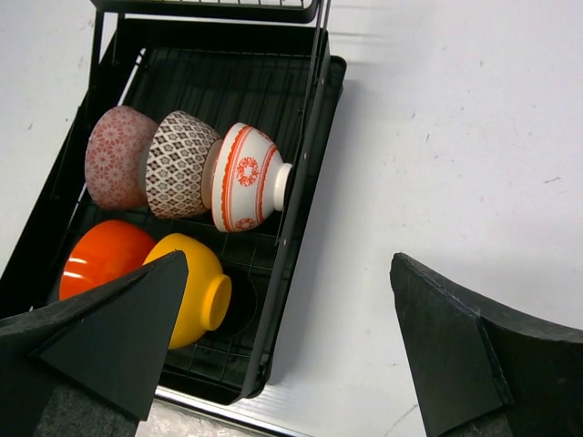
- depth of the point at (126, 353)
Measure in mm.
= 100
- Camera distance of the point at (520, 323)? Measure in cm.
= 7.5
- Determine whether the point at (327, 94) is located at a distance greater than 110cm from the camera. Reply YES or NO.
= NO
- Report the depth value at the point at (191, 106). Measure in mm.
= 497
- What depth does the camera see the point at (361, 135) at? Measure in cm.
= 47.5
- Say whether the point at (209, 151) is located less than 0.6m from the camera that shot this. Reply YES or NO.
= YES
